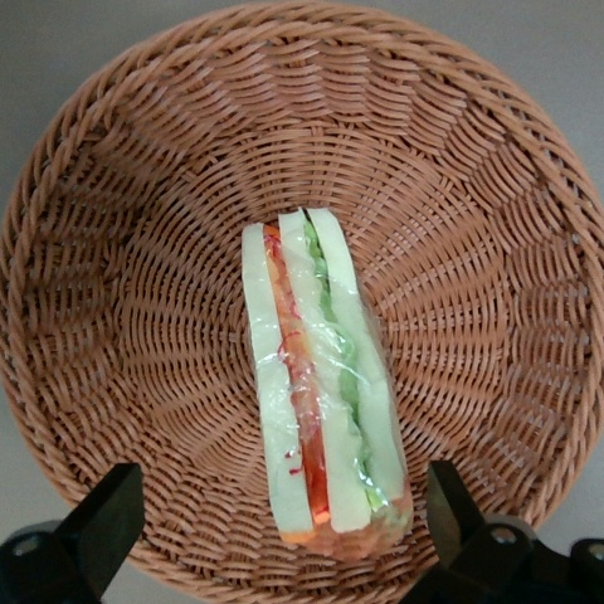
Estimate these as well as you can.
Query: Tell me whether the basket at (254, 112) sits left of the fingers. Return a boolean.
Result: True
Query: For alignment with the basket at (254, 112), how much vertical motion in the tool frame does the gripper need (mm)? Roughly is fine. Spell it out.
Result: Up by one hundred thirty-three millimetres.
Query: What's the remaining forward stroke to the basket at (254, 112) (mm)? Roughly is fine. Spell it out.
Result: Ninety-six millimetres.
